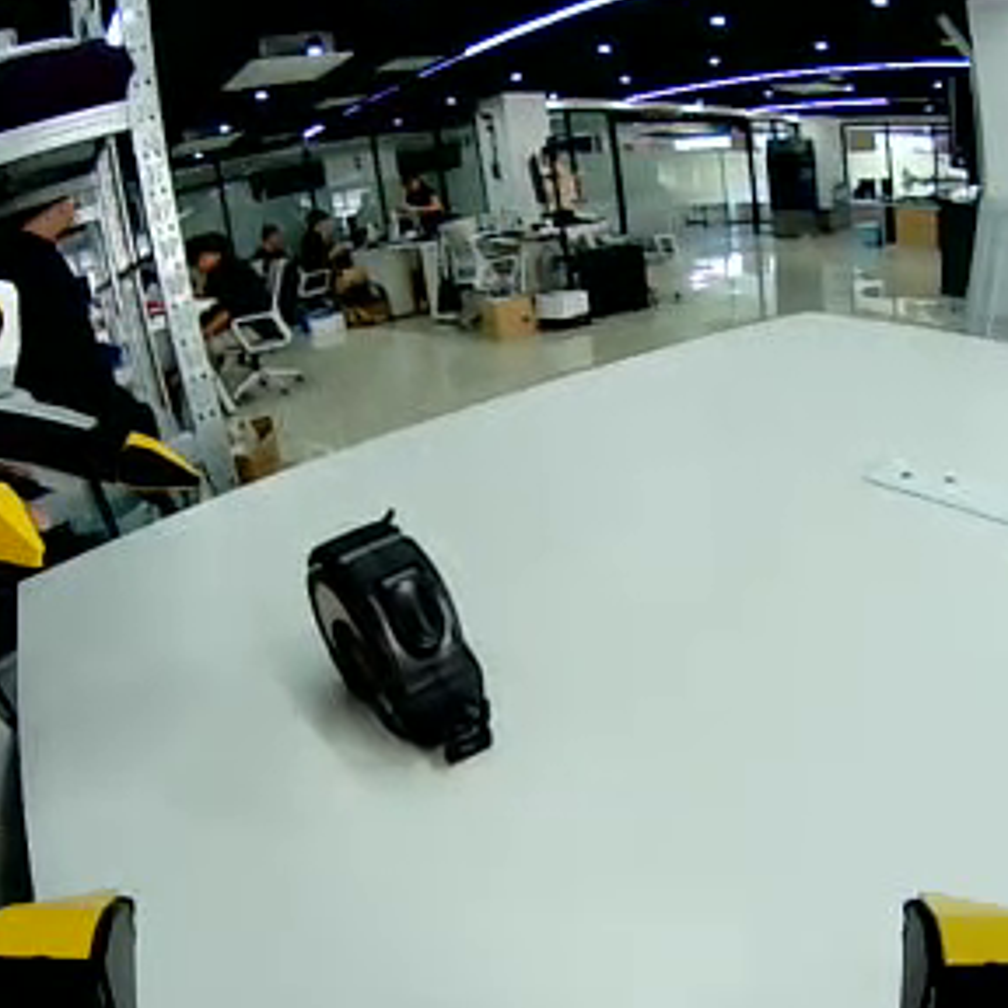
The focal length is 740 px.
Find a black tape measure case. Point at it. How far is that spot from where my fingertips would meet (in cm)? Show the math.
Where the fingertips would meet: pixel (516, 899), depth ≈ 12.5 cm
Black tape measure case: pixel (383, 607), depth ≈ 30.1 cm
Forward = object depth - fingertip depth = 30.1 - 12.5 = 17.6 cm
Right of the fingertips ≈ -4.9 cm
Down from the fingertips ≈ -4.2 cm
Distance = √(forward² + right² + down²) = √(17.6² + (-4.9)² + (-4.2)²) = 18.7 cm
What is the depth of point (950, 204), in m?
4.302
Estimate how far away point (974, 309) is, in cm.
91.8
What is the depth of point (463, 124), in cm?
556.2
